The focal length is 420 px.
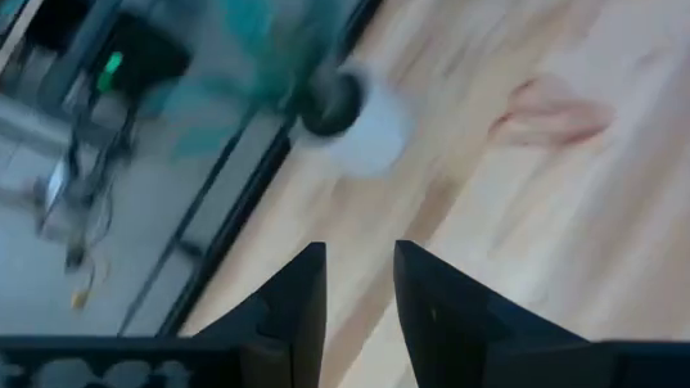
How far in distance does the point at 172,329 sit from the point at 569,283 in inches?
18.19

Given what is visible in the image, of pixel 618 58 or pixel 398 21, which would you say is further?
pixel 398 21

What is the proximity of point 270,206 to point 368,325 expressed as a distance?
0.20 meters

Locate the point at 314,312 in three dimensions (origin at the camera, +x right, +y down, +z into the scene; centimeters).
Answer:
(-0.6, 2.2, 7.6)

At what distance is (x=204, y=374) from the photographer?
0.116 feet

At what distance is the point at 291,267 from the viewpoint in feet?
0.29

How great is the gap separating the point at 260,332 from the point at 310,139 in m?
0.35

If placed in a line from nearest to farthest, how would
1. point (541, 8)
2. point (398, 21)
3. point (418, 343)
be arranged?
point (418, 343)
point (541, 8)
point (398, 21)

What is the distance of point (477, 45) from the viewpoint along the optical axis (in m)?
0.41

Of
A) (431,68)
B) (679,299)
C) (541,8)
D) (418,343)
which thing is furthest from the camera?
(431,68)

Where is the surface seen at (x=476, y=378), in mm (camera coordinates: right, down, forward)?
(20, 28, 65)

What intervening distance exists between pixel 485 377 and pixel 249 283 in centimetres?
45.4

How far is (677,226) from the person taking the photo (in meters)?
0.28

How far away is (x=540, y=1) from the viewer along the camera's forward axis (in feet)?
1.25

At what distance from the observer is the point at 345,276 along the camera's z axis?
0.41 meters

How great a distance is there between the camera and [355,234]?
42.4 cm

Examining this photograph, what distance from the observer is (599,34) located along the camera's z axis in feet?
1.13

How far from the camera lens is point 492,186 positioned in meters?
0.36

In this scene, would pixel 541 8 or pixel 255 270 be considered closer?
pixel 541 8

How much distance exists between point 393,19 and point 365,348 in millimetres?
362

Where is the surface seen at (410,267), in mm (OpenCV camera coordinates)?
(14, 16, 91)

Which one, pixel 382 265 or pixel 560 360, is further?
pixel 382 265

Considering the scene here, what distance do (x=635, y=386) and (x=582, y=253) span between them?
30.1 centimetres
